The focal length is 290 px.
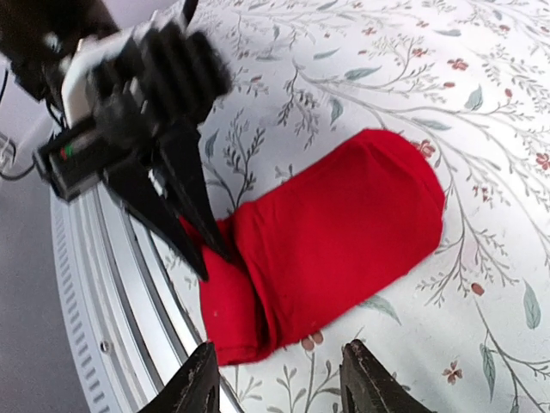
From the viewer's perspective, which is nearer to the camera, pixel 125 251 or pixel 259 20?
pixel 125 251

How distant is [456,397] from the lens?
10.4cm

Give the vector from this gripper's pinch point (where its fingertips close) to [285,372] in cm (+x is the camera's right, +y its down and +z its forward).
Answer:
(0.4, 3.8, 4.7)

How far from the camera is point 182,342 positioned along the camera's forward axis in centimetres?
16.8

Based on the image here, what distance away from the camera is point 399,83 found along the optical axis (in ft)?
0.651

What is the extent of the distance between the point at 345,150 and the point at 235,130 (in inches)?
4.13

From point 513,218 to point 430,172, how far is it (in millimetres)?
59

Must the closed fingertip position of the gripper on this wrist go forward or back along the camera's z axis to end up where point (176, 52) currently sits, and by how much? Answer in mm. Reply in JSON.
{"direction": "back", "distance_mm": 36}

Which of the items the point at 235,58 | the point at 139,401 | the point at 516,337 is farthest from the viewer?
the point at 235,58

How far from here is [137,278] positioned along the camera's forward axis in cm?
20.2

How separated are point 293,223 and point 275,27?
251 mm

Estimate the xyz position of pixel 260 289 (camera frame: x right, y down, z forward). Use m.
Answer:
(-0.008, 0.044, 0.146)

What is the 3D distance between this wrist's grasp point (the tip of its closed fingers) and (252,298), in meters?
0.054

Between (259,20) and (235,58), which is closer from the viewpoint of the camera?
(235,58)

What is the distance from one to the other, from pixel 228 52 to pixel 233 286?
26.5 centimetres

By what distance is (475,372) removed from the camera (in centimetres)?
10.6

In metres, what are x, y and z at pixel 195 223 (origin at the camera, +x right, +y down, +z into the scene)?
(-0.042, 0.010, 0.149)

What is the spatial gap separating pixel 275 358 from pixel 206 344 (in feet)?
0.238

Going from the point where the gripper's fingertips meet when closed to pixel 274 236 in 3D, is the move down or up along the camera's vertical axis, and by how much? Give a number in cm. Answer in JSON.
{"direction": "up", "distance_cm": 3.5}

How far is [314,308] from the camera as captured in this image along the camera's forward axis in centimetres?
14.4

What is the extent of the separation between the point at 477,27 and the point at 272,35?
0.706 ft

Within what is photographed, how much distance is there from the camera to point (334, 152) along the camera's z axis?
0.168 m

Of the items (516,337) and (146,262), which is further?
(146,262)

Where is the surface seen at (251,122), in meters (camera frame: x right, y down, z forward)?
(-0.020, -0.066, 0.231)

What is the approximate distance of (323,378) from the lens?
132 mm

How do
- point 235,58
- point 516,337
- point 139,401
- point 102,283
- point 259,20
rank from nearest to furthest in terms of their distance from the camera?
point 516,337
point 139,401
point 102,283
point 235,58
point 259,20

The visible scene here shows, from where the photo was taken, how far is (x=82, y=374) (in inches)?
7.00
